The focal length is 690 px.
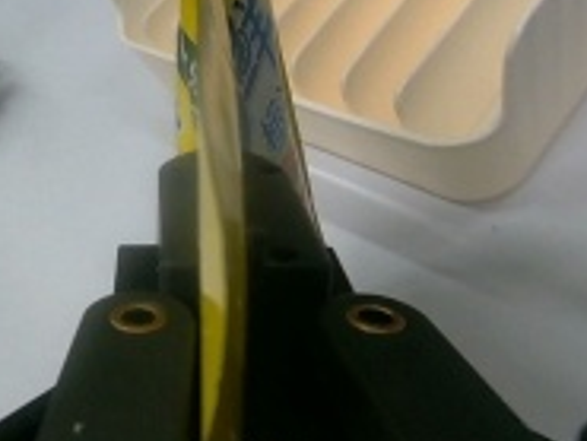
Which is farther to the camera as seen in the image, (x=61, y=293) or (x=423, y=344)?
(x=61, y=293)

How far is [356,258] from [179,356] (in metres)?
0.238

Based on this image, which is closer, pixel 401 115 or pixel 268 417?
pixel 268 417

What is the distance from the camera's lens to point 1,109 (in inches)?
18.22

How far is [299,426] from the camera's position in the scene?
0.272 feet

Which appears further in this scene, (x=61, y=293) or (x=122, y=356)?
(x=61, y=293)

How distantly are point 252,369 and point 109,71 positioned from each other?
1.305ft

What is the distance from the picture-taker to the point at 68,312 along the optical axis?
0.336 metres

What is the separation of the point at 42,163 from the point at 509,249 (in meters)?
0.272

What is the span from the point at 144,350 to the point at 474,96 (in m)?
0.245

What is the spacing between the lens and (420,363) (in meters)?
0.071

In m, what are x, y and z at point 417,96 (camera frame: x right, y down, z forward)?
(0.045, -0.047, 0.273)

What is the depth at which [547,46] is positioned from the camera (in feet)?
0.809

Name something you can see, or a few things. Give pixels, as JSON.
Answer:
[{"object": "yellow film", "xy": [223, 191]}]

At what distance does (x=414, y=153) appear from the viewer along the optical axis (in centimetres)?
27.5

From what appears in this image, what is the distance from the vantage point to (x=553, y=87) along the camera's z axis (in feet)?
0.887

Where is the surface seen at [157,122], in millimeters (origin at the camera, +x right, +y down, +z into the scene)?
(-80, -58, 397)

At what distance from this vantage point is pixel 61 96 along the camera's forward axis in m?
0.447
